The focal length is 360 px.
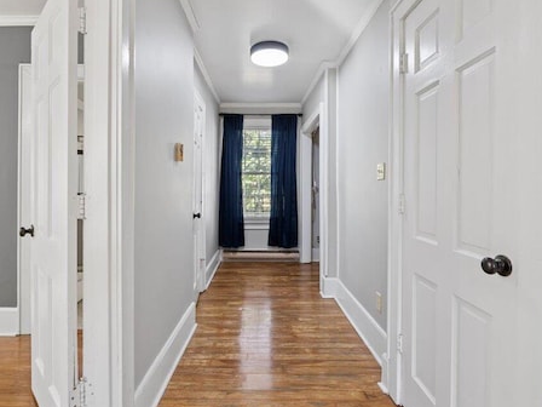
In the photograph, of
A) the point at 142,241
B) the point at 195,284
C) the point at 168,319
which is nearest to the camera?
the point at 142,241

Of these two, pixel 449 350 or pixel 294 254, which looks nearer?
pixel 449 350

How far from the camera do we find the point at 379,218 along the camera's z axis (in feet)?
7.77

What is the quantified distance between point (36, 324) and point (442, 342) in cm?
185

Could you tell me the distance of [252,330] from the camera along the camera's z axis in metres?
2.85

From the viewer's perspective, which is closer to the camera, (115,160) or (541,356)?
(541,356)

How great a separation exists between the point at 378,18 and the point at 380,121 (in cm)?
70

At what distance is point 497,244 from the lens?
1.12m

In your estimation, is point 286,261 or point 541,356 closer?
point 541,356

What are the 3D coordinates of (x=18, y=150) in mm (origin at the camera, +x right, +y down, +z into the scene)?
(-1955, -410, 2686)

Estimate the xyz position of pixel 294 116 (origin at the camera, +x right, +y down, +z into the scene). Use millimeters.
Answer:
(361, -1352, 5494)

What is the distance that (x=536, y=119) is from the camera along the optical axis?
95 cm

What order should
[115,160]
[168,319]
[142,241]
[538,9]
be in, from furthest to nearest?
1. [168,319]
2. [142,241]
3. [115,160]
4. [538,9]

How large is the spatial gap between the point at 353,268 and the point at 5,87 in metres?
3.15

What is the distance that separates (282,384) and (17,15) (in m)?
3.21

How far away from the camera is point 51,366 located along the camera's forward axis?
5.15ft

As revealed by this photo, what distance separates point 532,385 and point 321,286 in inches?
115

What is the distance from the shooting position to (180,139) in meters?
2.47

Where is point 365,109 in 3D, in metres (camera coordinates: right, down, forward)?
(0.70, -0.70, 2.64)

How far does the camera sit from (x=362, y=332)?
2727 millimetres

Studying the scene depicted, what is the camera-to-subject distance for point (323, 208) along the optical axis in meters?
3.93

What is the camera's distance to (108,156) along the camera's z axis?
4.44 feet

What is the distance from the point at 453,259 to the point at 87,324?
4.67ft
